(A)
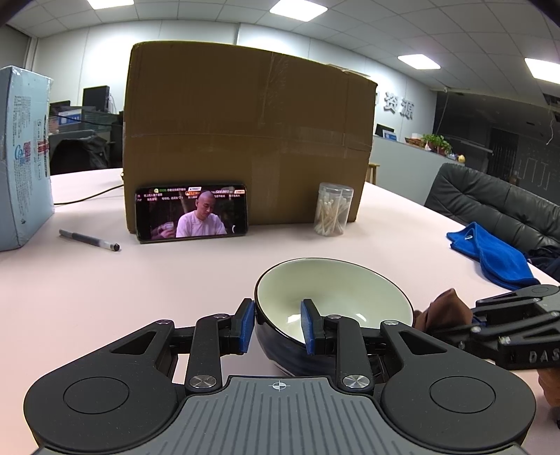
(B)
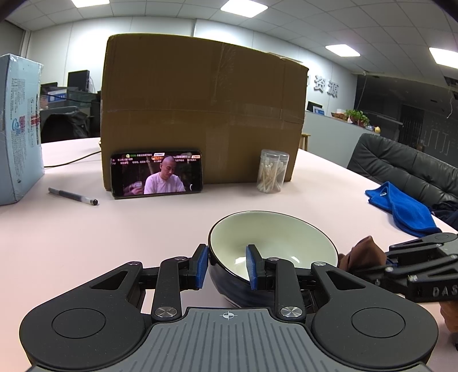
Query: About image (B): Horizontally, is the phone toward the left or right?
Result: left
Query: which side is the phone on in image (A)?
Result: left
